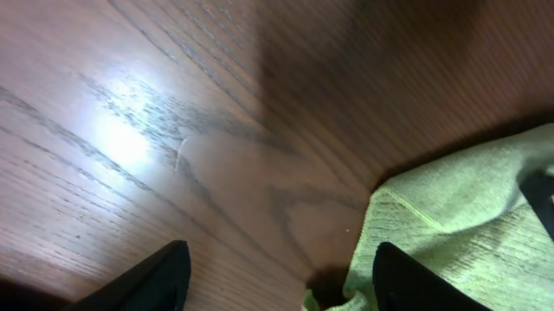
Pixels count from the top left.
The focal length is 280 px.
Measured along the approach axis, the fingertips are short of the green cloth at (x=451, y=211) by 10.7 centimeters.
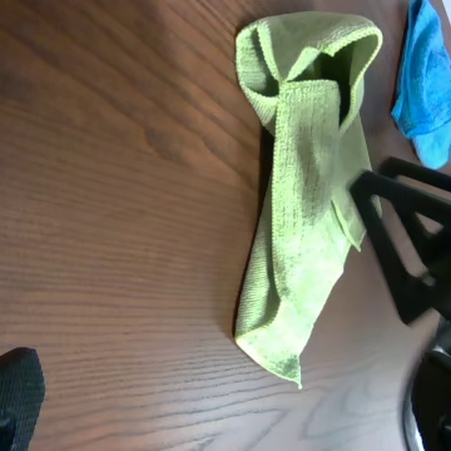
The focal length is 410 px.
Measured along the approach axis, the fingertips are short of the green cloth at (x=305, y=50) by 19.8 centimeters.
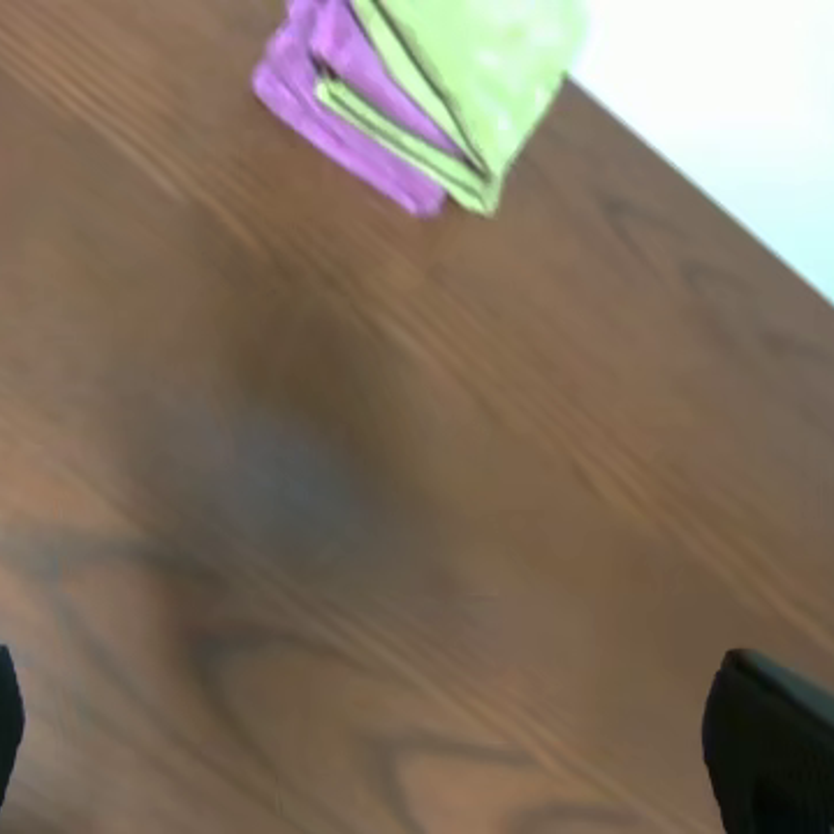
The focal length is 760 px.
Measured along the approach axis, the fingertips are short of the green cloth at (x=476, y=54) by 42.3 centimeters.
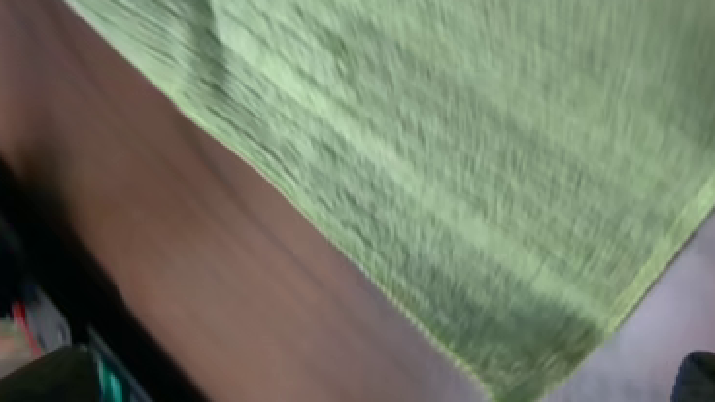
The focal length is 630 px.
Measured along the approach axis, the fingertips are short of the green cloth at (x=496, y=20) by 7.5 centimeters.
